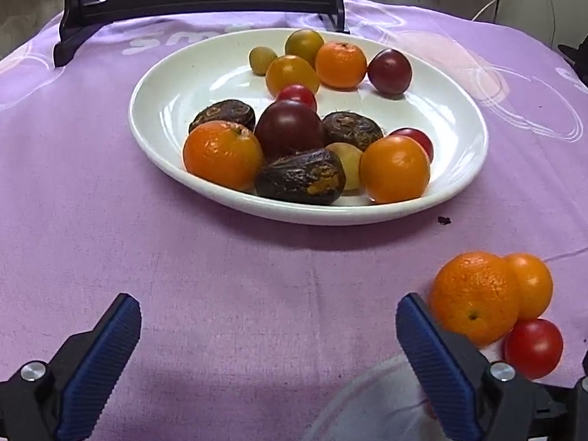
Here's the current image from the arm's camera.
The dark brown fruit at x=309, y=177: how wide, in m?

Just about 0.023 m.

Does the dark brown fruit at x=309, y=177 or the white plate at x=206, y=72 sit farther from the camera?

The white plate, I'd say.

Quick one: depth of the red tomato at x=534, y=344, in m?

The camera is 0.117 m from the red tomato at x=534, y=344.

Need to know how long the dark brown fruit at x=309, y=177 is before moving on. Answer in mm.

I'd put the dark brown fruit at x=309, y=177 at 40 mm.

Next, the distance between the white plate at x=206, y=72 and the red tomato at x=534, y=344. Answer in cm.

It's about 30.4 cm.

